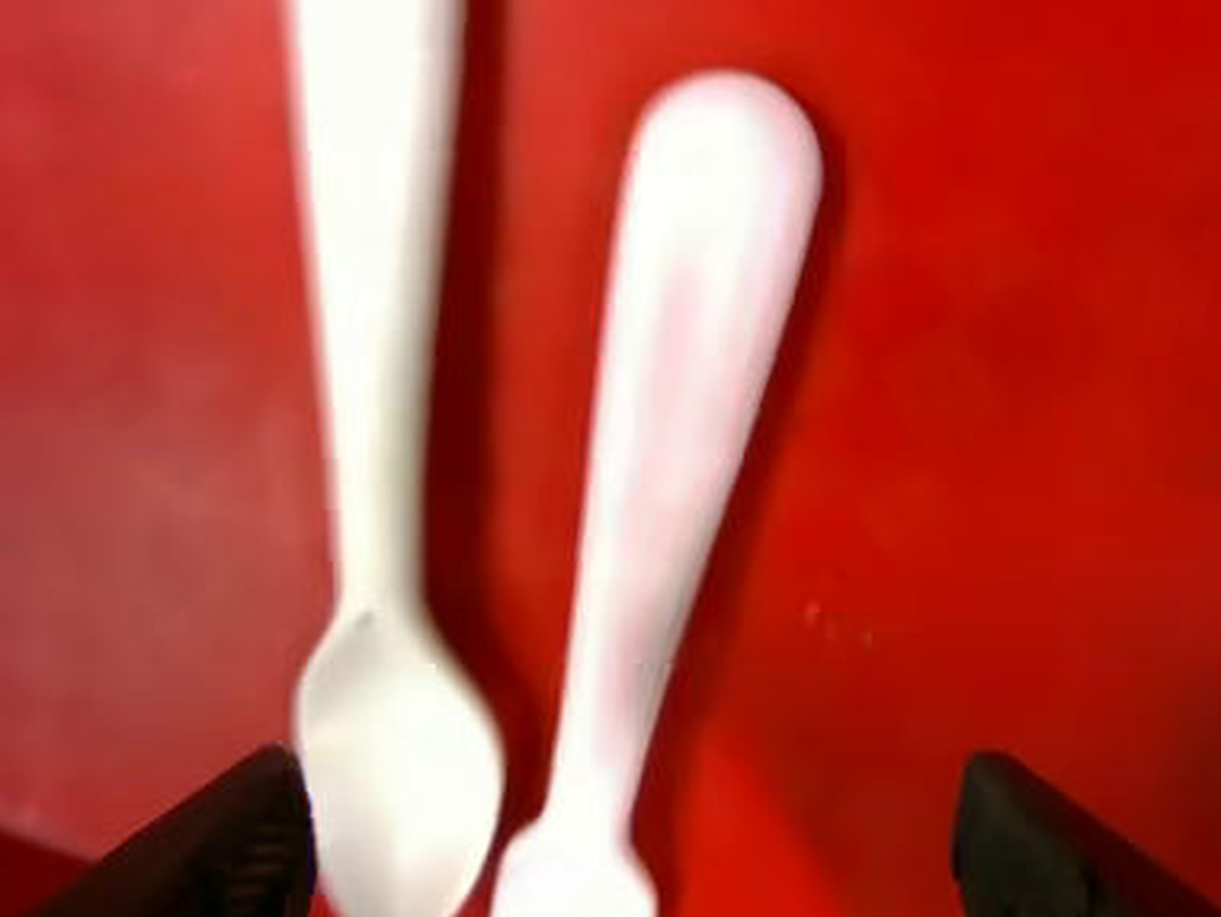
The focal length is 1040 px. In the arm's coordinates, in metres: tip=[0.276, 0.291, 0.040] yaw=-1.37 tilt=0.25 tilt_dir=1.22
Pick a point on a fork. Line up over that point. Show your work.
Fork: pixel (722, 161)
Spot straight below the gripper: (705, 586)
Gap right in the picture ~ 0.001 m
Gap up in the picture ~ 0.054 m
Picture right, in the arm's axes = (cos(yaw), sin(yaw)) = (cos(-1.37), sin(-1.37)) = (0.199, -0.980)
Picture up, in the arm's axes = (-sin(yaw), cos(yaw)) = (0.980, 0.199)
Move = gap right * picture right + gap up * picture up = 0.001 * (0.199, -0.980) + 0.054 * (0.980, 0.199) = (0.053, 0.010) m
Goal = tip + move = (0.276, 0.291) + (0.053, 0.010) = (0.329, 0.301) m
Distance to move = sqrt(0.053**2 + 0.010**2) = 0.054 m
Already lined up (within 0.02 m)? 0.054 >= 0.02, so no
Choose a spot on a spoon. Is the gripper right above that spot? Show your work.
Spoon: pixel (402, 755)
Spot straight below the gripper: (705, 586)
Gap right in the picture ~ -0.044 m
Gap up in the picture ~ -0.032 m
Picture right, in the arm's axes = (cos(yaw), sin(yaw)) = (cos(-1.37), sin(-1.37)) = (0.199, -0.980)
Picture up, in the arm's axes = (-sin(yaw), cos(yaw)) = (0.980, 0.199)
Move = gap right * picture right + gap up * picture up = -0.044 * (0.199, -0.980) + (-0.032) * (0.980, 0.199) = (-0.040, 0.037) m
Goal = tip + move = (0.276, 0.291) + (-0.040, 0.037) = (0.236, 0.328) m
Distance to move = sqrt((-0.040)**2 + 0.037**2) = 0.054 m
Lined up (within 0.02 m)? 0.054 >= 0.02, so no
